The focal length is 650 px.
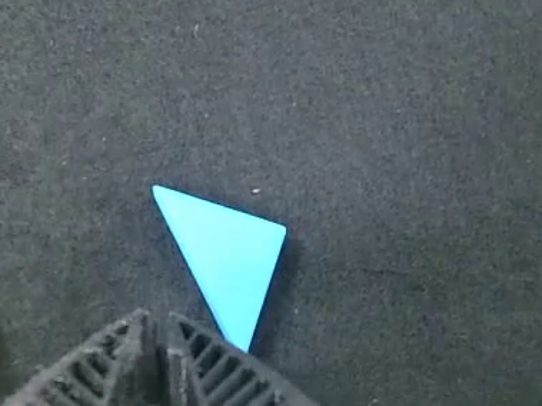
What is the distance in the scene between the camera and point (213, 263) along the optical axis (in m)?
0.15

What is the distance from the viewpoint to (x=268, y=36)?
177 mm

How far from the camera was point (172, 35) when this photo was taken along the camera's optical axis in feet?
0.57

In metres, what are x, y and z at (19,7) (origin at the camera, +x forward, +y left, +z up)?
(0.173, 0.067, 0.052)

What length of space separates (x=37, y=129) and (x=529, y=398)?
0.14m

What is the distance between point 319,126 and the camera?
172mm

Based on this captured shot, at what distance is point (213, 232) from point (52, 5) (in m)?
0.08

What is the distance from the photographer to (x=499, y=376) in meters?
0.16

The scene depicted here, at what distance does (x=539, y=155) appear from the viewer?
0.17m

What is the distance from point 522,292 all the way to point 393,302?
0.103ft

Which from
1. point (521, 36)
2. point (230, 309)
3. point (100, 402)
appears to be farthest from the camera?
point (521, 36)

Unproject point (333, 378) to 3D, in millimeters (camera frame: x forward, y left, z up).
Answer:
(157, -15, -42)

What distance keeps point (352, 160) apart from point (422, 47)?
0.04m

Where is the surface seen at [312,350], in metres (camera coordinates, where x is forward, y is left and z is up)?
(0.158, -0.010, -0.036)

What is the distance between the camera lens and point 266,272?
0.15 m

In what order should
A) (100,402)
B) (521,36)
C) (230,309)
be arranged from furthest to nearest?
(521,36) → (230,309) → (100,402)

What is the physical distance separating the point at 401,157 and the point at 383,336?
46 millimetres

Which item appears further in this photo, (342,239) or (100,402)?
(342,239)

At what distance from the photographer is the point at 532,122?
176mm

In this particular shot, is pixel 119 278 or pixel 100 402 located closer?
pixel 100 402

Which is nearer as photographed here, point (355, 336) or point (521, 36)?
point (355, 336)

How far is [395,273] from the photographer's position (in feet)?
0.54

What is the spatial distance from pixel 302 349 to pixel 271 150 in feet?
0.17
